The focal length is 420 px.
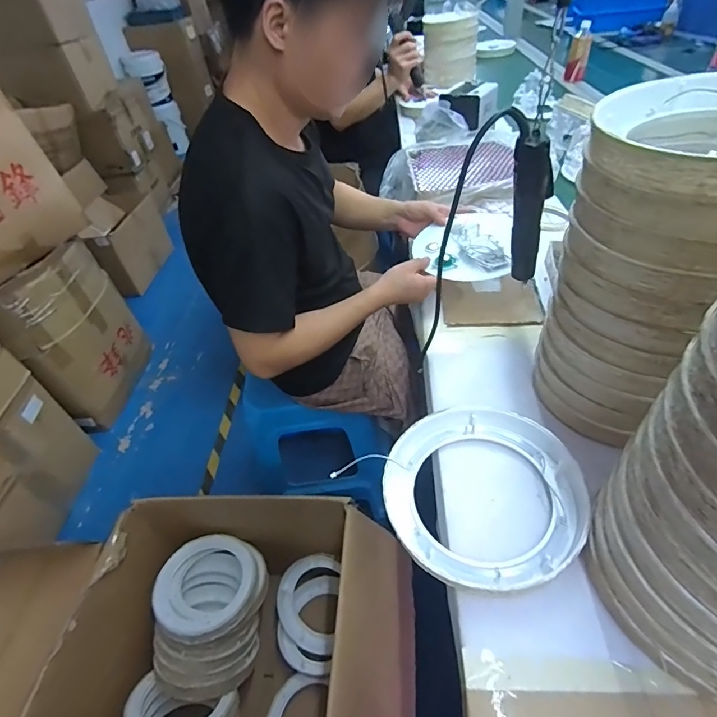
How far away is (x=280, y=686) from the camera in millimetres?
985

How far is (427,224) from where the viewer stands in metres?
0.800

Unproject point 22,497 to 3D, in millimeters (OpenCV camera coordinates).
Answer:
(-1006, 416, 1271)

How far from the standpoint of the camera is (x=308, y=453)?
55.15 inches

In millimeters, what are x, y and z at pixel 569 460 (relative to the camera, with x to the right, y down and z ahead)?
(243, 117, 488)

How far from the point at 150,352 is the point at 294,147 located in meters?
1.666

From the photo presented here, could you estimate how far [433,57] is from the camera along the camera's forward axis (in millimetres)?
1873

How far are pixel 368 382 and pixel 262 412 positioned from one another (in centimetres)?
29.6

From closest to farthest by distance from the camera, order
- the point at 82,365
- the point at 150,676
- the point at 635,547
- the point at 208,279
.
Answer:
the point at 635,547
the point at 208,279
the point at 150,676
the point at 82,365

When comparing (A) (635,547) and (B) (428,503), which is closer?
(A) (635,547)

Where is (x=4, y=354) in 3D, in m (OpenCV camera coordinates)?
(-1.060, -0.013, 1.270)

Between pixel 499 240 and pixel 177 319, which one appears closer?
pixel 499 240

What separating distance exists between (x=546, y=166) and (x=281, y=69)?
1.177ft

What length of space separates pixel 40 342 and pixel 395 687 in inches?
57.31

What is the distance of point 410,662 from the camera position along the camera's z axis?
786 millimetres

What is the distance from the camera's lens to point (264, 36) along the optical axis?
524mm

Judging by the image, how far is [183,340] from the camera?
2.099 meters

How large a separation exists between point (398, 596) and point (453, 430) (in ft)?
1.527

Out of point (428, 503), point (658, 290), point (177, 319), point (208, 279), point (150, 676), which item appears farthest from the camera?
point (177, 319)

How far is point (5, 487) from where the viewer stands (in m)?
1.226

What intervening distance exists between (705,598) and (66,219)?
5.896ft

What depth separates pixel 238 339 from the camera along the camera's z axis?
2.117ft
